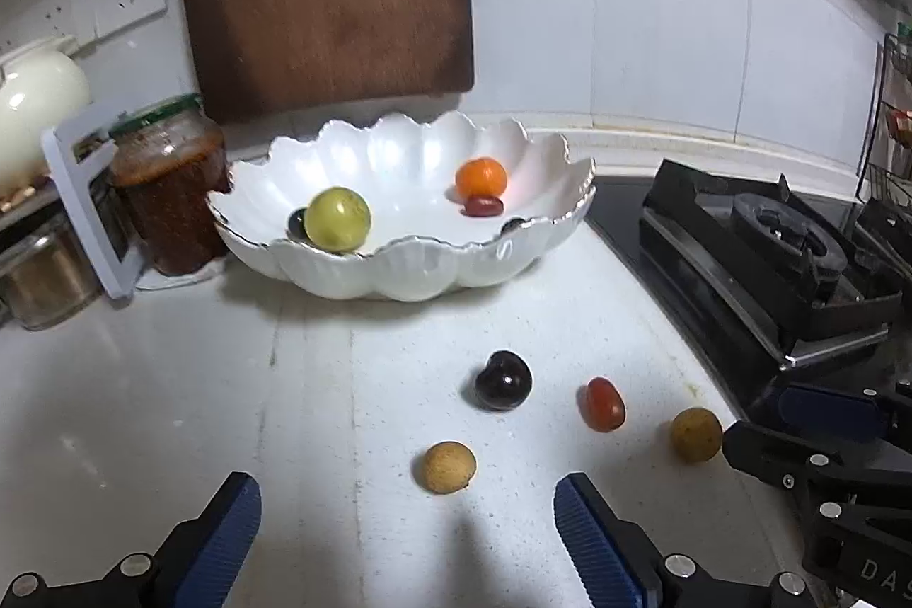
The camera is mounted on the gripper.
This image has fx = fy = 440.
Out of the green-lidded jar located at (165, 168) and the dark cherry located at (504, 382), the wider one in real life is the green-lidded jar.
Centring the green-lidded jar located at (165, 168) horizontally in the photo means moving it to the right.
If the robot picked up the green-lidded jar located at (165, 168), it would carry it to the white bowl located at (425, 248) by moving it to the right in the frame.
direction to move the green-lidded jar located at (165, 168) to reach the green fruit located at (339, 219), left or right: right
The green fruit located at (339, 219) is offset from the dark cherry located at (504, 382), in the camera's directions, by 9.2 cm to the left, 10.8 cm up and 8.7 cm forward.
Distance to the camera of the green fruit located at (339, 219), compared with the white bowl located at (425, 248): farther.
